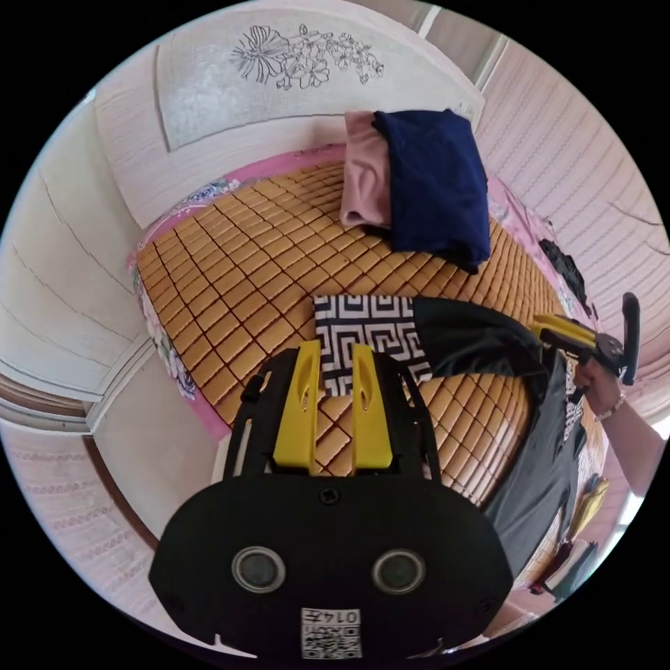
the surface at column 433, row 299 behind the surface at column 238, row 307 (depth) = 1.8 inches.
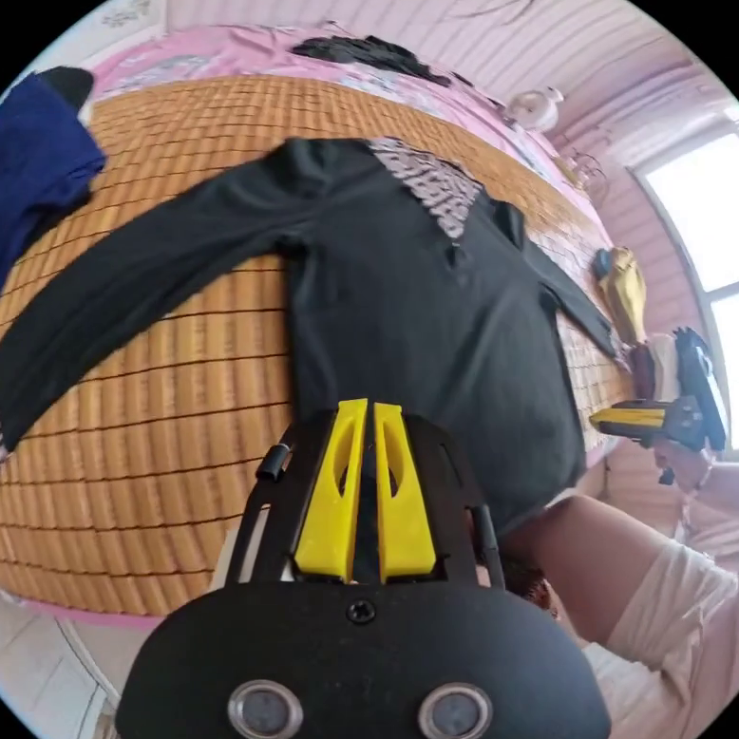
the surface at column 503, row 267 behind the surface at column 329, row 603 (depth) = 16.6 inches.
